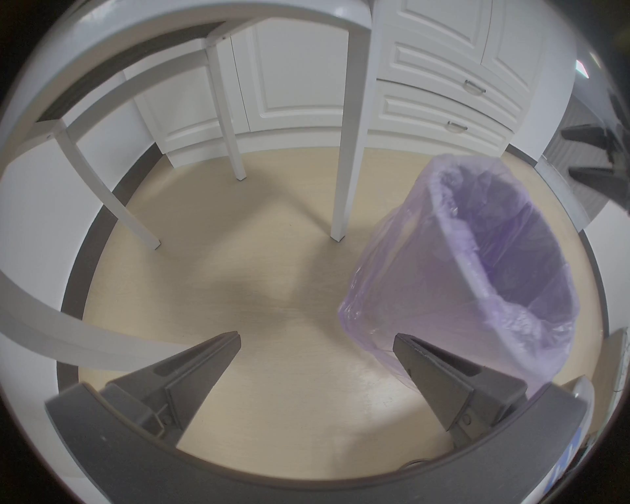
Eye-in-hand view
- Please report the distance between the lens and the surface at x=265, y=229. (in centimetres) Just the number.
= 39.2
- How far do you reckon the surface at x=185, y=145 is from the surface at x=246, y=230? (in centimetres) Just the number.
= 50.4
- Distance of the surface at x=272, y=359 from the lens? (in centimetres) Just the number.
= 25.6
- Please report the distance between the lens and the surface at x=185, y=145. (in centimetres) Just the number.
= 49.0
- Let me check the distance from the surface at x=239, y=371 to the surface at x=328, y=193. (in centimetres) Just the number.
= 46.0
